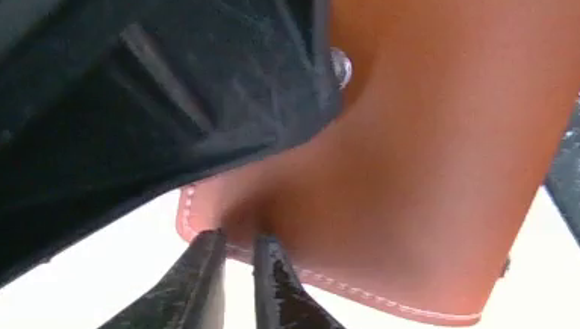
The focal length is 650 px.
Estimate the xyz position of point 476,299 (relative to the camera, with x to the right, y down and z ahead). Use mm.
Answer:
(42, 30, 149)

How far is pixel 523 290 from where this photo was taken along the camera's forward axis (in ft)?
0.532

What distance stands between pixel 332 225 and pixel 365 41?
42mm

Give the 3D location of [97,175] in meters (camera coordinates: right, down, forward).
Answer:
(-0.027, 0.001, 0.092)

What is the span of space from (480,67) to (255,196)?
54 mm

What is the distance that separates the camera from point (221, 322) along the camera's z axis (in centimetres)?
12.8

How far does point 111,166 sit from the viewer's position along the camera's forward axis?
0.092m

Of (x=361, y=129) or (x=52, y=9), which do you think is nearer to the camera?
(x=52, y=9)

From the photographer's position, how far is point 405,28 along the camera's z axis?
0.412 feet

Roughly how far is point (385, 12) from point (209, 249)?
58 mm

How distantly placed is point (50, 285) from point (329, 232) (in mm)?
84

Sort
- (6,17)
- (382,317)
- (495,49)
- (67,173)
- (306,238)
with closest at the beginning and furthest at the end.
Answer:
(6,17)
(67,173)
(495,49)
(306,238)
(382,317)

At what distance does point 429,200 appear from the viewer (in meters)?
0.140

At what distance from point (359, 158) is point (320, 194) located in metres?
0.012

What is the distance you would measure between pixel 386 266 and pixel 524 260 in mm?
36

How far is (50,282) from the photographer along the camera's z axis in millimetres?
179

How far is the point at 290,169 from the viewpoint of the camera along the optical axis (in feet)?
0.461

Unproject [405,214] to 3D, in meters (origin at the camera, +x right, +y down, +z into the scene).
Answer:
(0.025, 0.011, 0.142)

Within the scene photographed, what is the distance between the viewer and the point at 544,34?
12.2 centimetres

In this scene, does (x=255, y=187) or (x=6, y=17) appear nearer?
(x=6, y=17)

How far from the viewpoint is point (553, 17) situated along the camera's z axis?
0.120 meters

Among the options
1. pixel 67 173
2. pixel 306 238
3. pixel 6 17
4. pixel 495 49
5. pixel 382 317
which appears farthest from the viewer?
pixel 382 317

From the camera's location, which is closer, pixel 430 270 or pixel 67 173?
pixel 67 173
